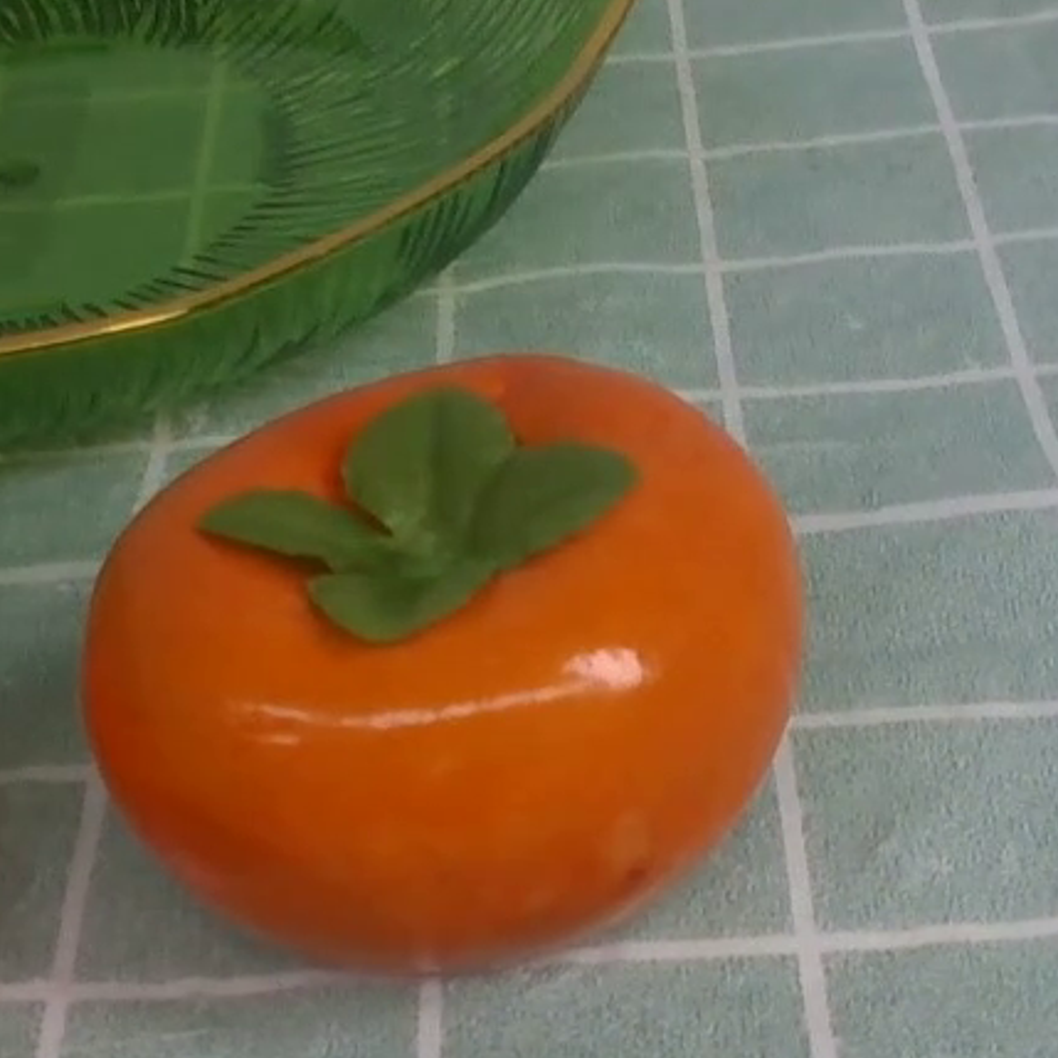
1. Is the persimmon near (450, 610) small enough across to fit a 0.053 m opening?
No.
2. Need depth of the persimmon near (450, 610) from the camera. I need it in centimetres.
24.9
